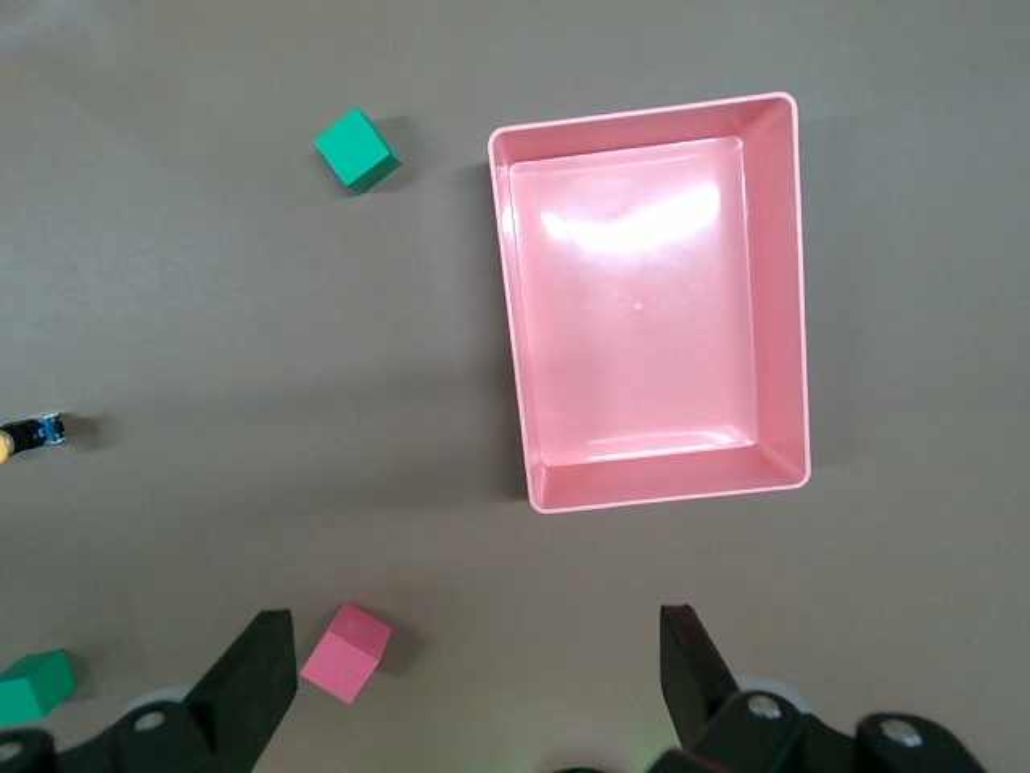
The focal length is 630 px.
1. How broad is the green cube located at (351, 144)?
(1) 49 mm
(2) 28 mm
1
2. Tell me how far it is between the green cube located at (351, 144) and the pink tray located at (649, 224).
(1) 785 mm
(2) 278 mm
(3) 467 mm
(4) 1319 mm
2
